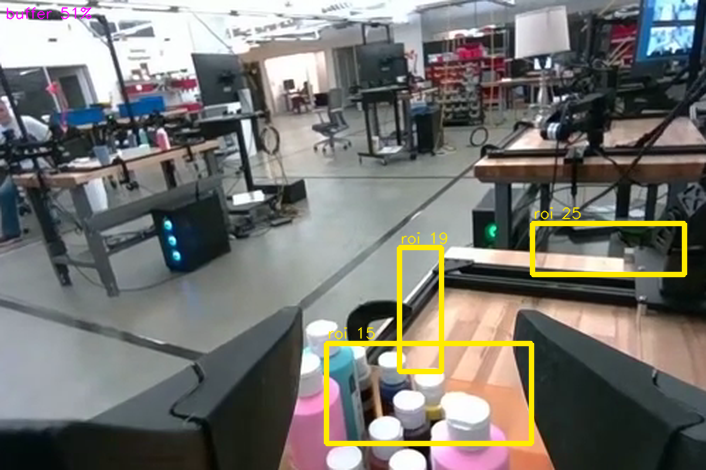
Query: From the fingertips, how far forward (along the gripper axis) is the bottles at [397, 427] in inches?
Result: 7.9
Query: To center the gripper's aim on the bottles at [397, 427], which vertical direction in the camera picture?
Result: down
